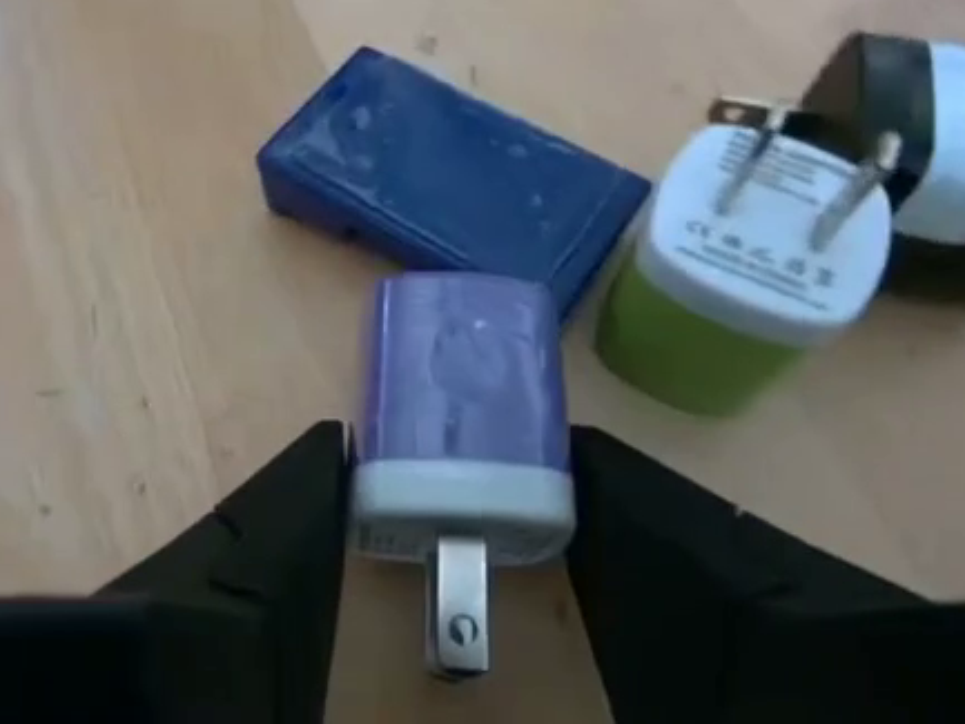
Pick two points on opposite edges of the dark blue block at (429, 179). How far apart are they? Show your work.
True size ≈ 5.8 cm
Endpoints: (294, 115), (600, 261)
Size in the image = √((600 - 294)² + (261 - 115)²) = 339 px
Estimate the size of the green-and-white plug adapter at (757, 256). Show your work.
True size ≈ 4.2 cm
Endpoints: (686, 412), (809, 145)
Size in the image = √((809 - 686)² + (412 - 145)²) = 294 px
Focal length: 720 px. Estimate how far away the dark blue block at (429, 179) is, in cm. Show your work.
Depth = focal length × true size / size in the image = 720 × 5.8 / 339 = 12.3 cm
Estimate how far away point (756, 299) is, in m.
0.088
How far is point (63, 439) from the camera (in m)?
0.118
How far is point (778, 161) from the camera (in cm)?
9.4
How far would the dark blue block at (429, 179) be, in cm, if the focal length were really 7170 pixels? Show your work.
Depth = focal length × true size / size in the image = 7170 × 5.8 / 339 = 122.7 cm
